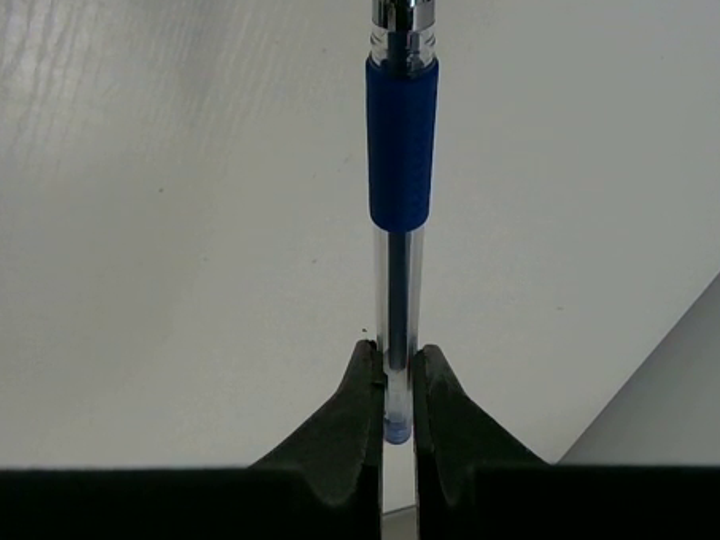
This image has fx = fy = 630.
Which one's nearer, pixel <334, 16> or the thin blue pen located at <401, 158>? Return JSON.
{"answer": "thin blue pen located at <401, 158>"}
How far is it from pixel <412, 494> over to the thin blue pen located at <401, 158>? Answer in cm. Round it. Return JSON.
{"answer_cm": 59}
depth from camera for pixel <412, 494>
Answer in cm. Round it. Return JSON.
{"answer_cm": 63}
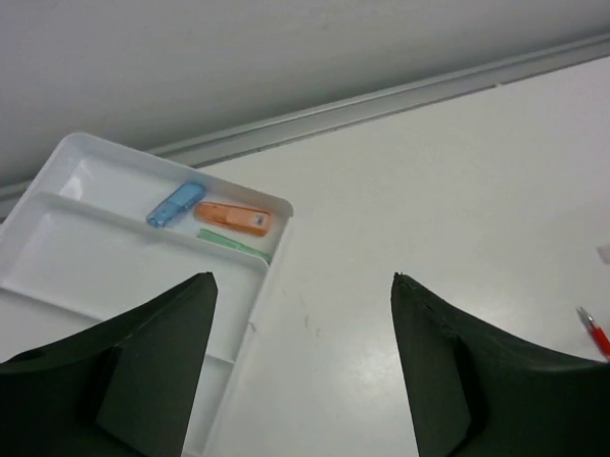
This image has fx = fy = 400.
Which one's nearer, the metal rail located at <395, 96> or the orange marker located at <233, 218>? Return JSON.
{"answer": "orange marker"}
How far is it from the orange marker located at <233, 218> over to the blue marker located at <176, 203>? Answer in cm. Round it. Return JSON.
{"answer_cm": 6}
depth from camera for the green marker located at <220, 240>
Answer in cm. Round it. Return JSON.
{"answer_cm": 44}
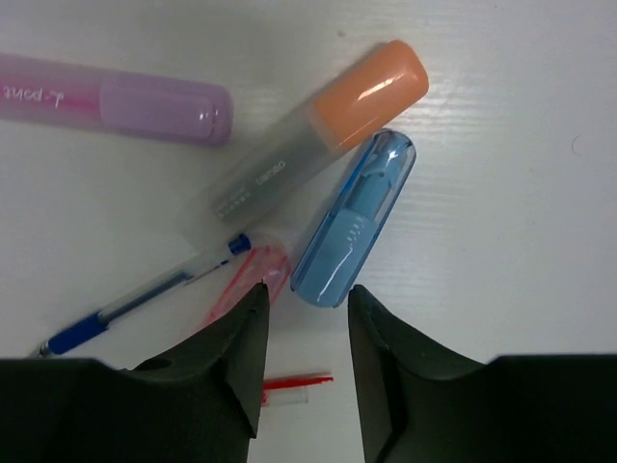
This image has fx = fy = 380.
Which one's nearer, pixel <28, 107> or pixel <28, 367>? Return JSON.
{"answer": "pixel <28, 367>"}
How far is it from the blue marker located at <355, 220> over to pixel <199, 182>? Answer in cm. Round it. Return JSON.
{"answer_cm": 7}
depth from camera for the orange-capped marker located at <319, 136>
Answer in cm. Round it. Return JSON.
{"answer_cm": 15}
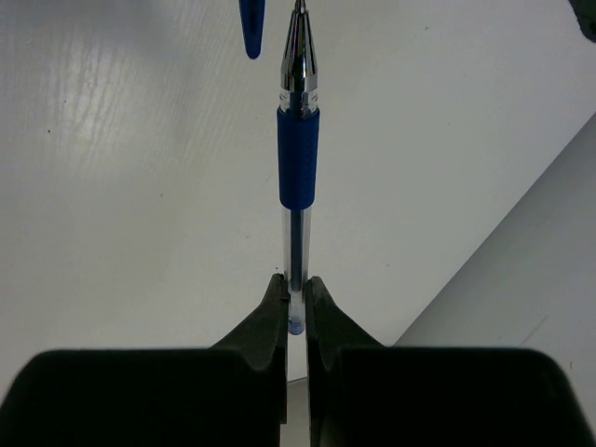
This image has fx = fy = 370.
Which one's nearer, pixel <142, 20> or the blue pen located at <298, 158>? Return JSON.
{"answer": "blue pen located at <298, 158>"}
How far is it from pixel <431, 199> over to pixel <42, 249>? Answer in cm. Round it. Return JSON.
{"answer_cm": 40}
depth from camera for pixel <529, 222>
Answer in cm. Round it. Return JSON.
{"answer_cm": 62}
